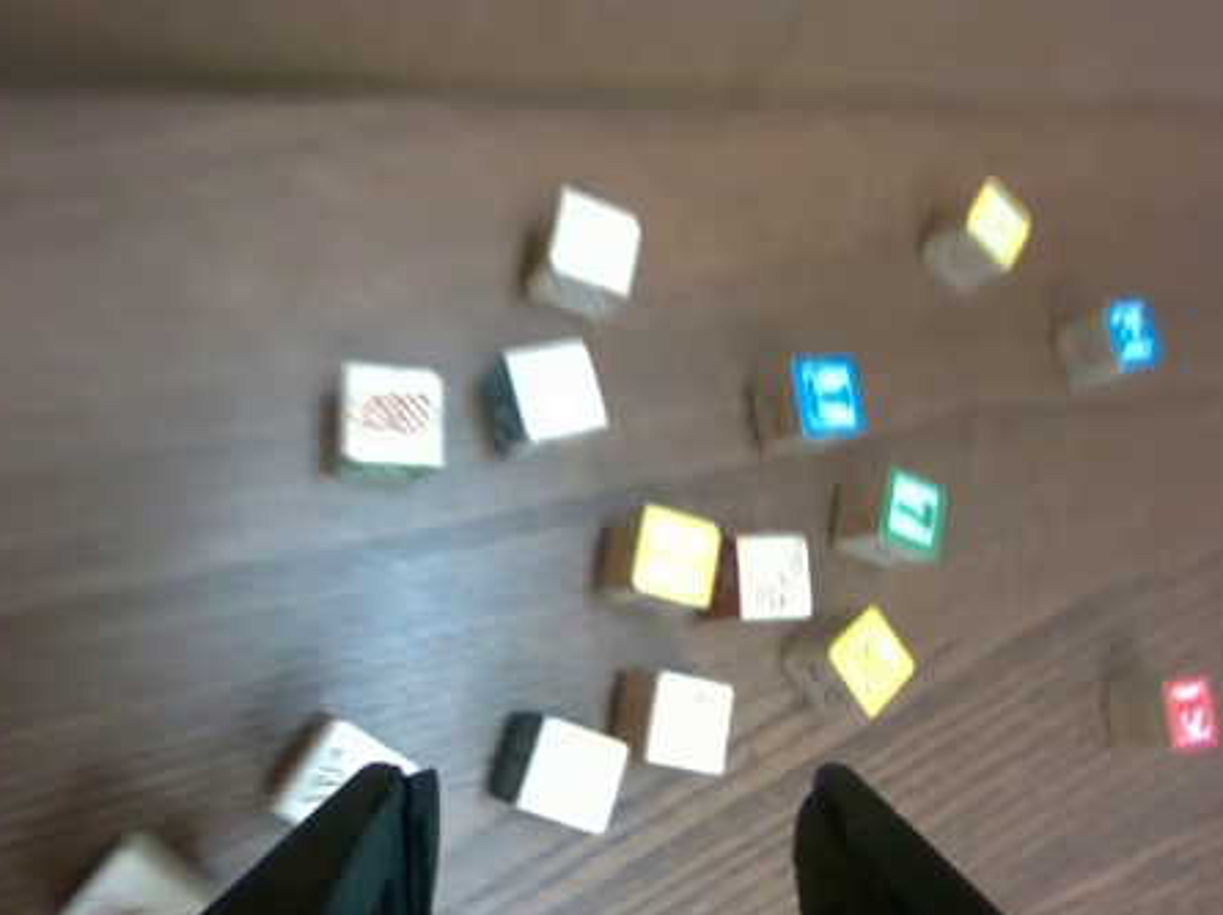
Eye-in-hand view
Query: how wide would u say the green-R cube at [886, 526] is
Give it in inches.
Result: Best guess: 1.7 inches.
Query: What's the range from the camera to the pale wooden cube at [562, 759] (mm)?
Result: Roughly 284 millimeters from the viewpoint.
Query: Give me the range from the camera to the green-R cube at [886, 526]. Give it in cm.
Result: Around 34.9 centimeters.
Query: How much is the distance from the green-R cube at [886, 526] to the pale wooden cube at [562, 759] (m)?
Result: Best guess: 0.158 meters.
